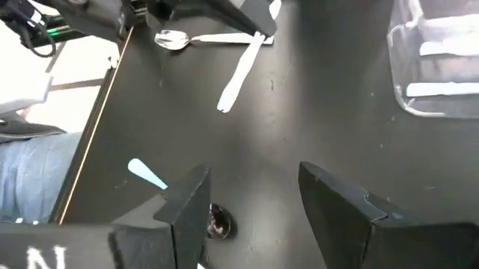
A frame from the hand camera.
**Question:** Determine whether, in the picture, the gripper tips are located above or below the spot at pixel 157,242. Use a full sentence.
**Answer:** In the picture, the gripper tips are above the spot at pixel 157,242.

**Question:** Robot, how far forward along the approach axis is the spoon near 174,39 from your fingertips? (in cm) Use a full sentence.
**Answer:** Depth-wise, along the approach, the spoon near 174,39 lies in front of the fingers by 34.6 cm.

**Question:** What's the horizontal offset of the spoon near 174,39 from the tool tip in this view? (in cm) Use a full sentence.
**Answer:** Centering the tool tip on the spoon near 174,39 calls for a sideways translation of 12.0 cm to the left.

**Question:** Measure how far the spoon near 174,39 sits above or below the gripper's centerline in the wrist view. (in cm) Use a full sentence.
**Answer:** Looking through the wrist camera, the vertical separation between the gripper's forward line and the spoon near 174,39 is 5.7 cm up.

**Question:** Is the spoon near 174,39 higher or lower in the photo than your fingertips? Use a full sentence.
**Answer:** The spoon near 174,39 is higher in the photo.

